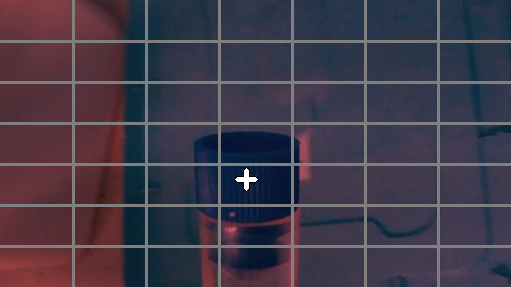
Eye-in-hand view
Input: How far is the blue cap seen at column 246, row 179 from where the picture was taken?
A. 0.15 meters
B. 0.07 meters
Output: B.
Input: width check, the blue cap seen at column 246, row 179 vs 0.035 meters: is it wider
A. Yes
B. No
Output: B.
